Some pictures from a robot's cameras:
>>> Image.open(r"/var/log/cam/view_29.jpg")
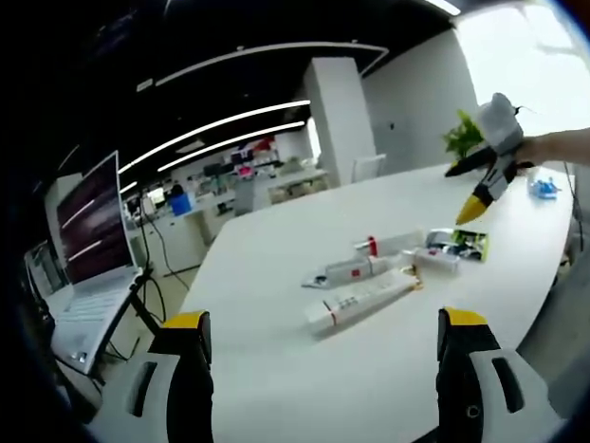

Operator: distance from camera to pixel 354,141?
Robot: It's roughly 2.599 metres from the lens.
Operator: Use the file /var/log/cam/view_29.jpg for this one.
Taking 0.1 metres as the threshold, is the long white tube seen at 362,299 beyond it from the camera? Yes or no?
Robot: Yes
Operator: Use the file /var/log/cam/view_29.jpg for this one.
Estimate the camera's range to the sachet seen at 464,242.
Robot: Roughly 0.308 metres from the viewpoint.
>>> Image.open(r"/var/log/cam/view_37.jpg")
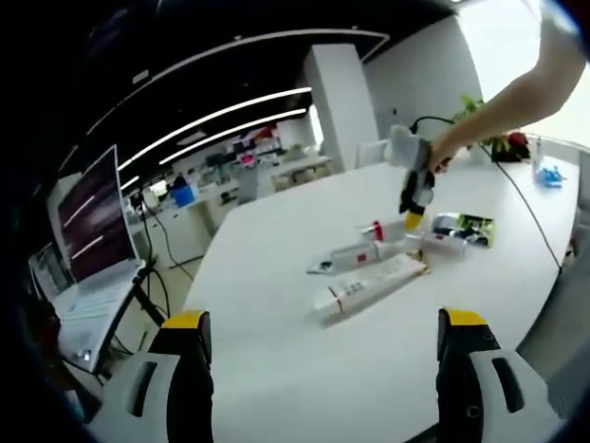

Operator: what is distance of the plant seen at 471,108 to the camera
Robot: The depth is 0.596 metres.
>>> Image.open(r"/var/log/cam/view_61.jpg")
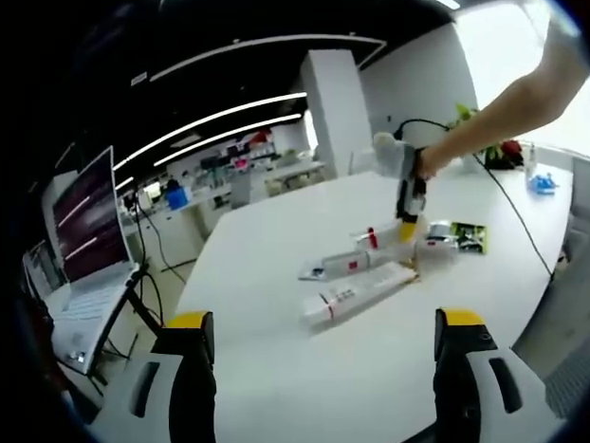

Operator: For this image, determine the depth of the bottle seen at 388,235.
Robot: Estimated at 0.352 metres.
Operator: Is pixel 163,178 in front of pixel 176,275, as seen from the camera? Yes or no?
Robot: No
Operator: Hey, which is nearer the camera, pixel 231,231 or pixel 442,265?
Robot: Pixel 442,265 is closer to the camera.
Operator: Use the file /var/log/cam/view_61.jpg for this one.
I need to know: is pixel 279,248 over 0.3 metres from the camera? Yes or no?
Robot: Yes
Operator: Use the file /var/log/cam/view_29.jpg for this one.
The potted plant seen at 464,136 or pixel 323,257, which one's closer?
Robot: Closer: pixel 323,257
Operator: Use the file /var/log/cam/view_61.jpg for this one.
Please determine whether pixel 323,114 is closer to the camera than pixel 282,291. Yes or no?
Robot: No
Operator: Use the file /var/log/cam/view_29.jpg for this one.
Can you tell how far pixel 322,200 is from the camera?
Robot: Maybe 0.979 metres.
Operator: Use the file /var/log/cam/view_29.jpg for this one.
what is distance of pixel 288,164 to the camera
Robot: Maybe 4.362 metres.
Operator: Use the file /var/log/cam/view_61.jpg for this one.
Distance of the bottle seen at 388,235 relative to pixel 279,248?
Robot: approx 0.278 metres
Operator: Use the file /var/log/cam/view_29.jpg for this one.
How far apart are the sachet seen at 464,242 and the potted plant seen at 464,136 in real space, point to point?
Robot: Somewhere around 0.776 metres.
